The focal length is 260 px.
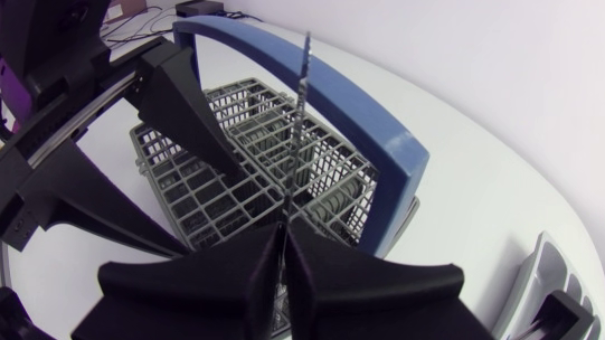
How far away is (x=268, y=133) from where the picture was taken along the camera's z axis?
0.670 ft

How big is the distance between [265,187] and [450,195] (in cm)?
29.6

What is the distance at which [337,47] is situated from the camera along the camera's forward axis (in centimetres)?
65.9

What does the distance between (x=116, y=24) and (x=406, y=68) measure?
136.8 centimetres

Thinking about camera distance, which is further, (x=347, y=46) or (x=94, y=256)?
(x=347, y=46)

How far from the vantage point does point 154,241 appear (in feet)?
0.284

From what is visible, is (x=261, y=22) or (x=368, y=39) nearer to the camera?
(x=368, y=39)

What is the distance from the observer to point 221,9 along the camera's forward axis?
0.821m

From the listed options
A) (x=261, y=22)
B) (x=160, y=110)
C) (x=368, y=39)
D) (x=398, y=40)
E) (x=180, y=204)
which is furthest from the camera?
(x=261, y=22)

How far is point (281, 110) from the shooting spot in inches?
9.30

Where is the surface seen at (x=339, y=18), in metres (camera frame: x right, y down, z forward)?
(0.107, -0.409, 0.597)

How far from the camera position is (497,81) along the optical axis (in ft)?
1.323

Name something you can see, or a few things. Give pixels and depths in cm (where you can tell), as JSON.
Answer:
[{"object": "thin knife", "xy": [298, 120]}, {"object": "basket", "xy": [217, 190], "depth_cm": 16.6}]

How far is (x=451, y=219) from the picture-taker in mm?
305

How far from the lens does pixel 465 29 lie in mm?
395

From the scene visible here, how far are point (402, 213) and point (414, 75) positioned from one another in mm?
575

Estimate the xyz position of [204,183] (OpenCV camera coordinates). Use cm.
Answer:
(-6.8, 1.0, 16.8)

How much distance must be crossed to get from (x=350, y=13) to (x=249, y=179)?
1.952 ft
